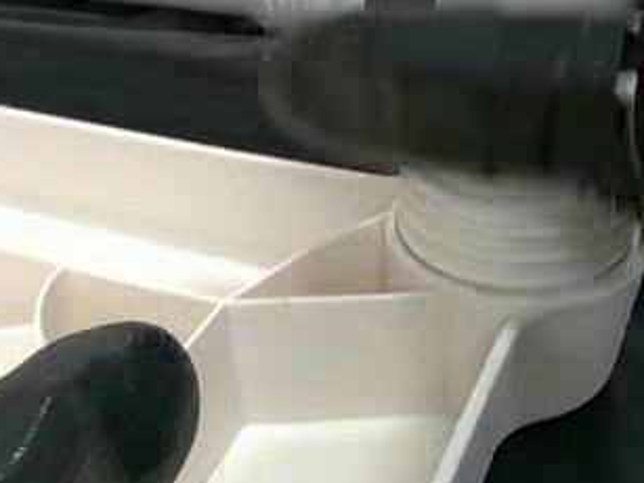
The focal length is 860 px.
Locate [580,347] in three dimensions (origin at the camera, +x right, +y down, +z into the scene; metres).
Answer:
(0.055, 0.023, 0.180)

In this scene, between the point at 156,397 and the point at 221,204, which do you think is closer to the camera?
the point at 156,397

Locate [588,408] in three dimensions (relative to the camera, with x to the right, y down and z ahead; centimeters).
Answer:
(6.4, 4.0, 19.9)

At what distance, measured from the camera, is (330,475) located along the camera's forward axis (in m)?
0.173

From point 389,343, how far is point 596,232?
0.155ft

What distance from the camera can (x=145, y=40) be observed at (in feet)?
1.060

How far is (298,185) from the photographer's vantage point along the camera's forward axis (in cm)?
20.9

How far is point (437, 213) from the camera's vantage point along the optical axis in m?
0.172

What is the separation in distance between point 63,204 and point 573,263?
5.78 inches

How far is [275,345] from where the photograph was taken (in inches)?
6.66

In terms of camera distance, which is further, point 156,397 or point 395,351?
point 395,351

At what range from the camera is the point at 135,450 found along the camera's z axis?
3.26 inches

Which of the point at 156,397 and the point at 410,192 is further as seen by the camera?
the point at 410,192

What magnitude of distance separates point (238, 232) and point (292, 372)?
0.056 m

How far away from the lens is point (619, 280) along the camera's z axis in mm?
175

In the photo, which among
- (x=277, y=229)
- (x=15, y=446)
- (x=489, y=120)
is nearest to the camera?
(x=15, y=446)

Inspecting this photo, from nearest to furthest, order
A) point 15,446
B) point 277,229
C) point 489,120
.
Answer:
point 15,446 → point 489,120 → point 277,229

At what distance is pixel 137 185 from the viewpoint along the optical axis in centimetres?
23.4

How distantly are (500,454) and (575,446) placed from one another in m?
0.017

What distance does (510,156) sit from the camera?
0.143 m

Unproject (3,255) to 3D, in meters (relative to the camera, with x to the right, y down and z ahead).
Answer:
(-0.075, 0.004, 0.204)
